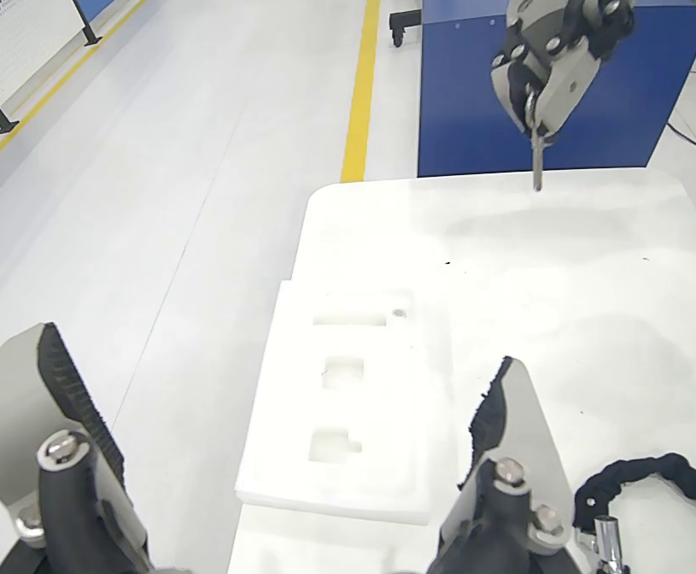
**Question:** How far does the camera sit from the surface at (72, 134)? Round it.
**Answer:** 97in

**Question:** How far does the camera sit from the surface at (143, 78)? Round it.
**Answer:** 112in

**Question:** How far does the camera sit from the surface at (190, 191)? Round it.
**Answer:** 75in

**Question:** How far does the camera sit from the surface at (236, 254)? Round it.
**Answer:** 62in

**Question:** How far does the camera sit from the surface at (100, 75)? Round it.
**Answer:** 119in

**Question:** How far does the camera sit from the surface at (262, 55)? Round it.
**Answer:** 108in

